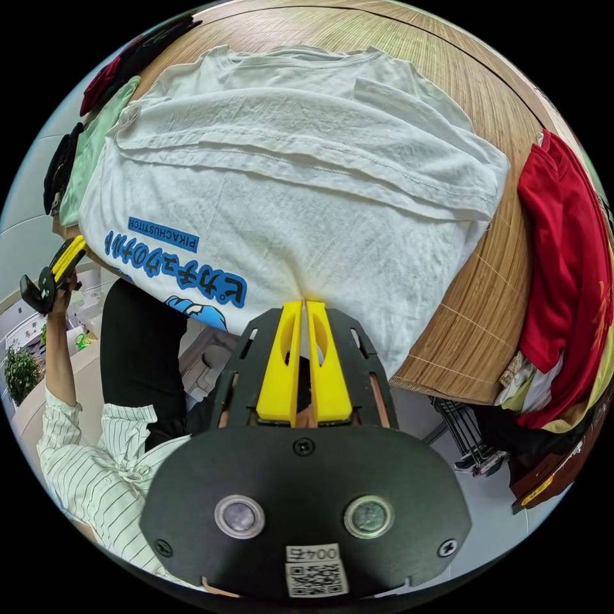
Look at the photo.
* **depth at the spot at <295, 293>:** 19.8cm
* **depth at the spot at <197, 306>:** 21.4cm
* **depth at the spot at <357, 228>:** 16.7cm
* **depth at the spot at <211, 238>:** 19.1cm
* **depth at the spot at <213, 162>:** 15.8cm
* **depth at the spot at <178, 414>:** 38.4cm
